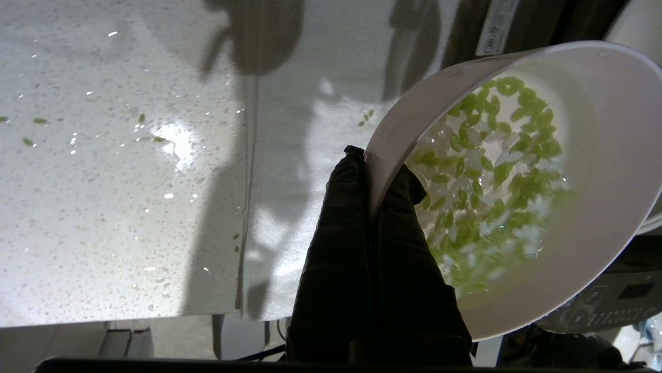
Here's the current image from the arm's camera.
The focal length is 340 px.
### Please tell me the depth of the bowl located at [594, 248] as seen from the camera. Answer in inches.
6.5

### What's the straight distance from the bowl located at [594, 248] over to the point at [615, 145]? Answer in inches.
2.0

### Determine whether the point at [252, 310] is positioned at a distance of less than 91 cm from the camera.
Yes.

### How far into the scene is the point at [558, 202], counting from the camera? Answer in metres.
0.171

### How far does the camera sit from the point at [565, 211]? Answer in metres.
0.171

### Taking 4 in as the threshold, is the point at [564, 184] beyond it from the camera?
Yes.

